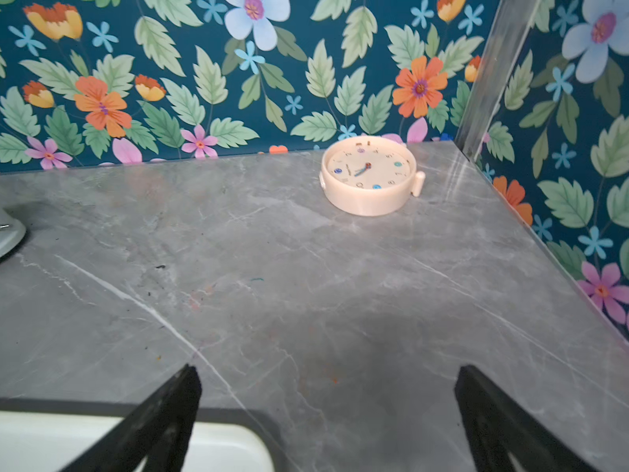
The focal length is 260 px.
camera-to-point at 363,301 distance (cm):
25.5
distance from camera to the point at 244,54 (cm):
37.4
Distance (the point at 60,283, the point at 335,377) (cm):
29.8
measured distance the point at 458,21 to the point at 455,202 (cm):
24.6
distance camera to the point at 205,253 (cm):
30.6
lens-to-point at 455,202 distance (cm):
33.7
